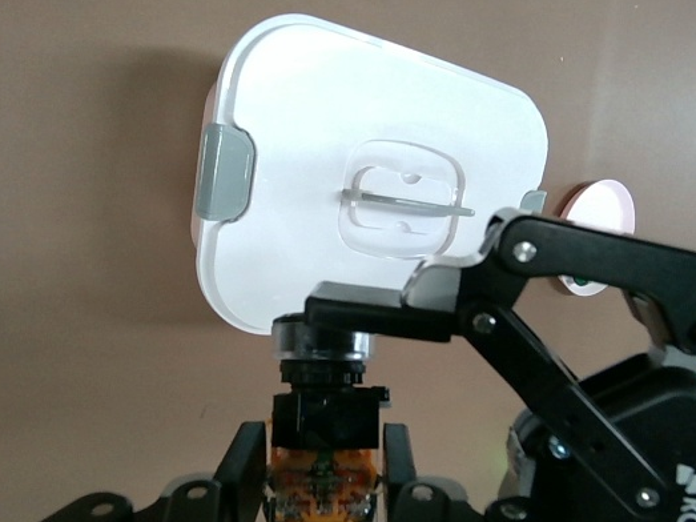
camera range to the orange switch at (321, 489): 5.4 in
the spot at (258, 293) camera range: 15.4 in
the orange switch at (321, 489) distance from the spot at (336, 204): 11.4 in
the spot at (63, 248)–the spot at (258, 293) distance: 7.9 in
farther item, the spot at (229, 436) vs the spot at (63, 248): The spot at (229, 436)
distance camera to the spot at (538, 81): 27.0 in
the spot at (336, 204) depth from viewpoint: 16.0 in
